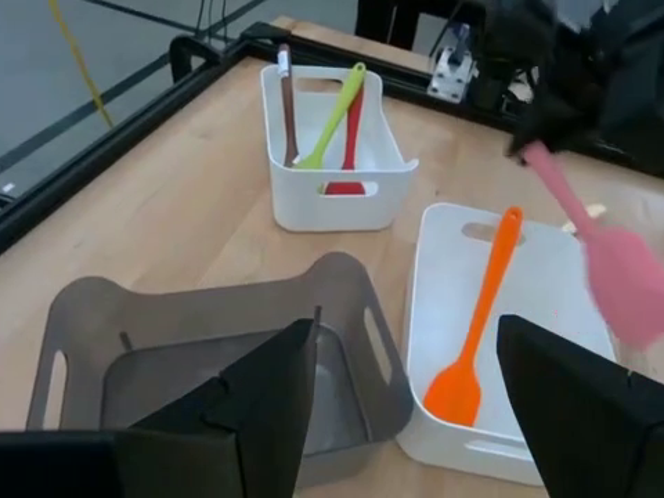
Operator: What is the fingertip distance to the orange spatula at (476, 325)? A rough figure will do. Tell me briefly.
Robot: My estimate: 25 cm.
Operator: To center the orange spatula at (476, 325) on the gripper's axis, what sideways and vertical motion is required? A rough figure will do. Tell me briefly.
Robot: Shift 8 cm right and 11 cm down.
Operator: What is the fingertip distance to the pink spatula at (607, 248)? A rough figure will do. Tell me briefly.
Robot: My estimate: 15 cm.
